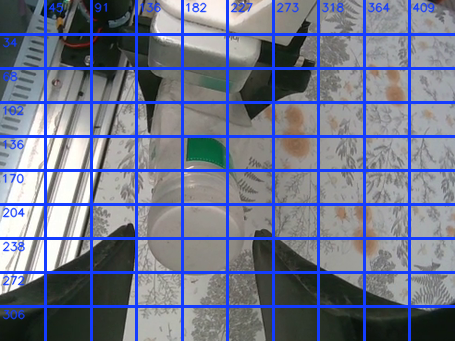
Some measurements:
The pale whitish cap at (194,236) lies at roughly 14.4 cm from the camera.
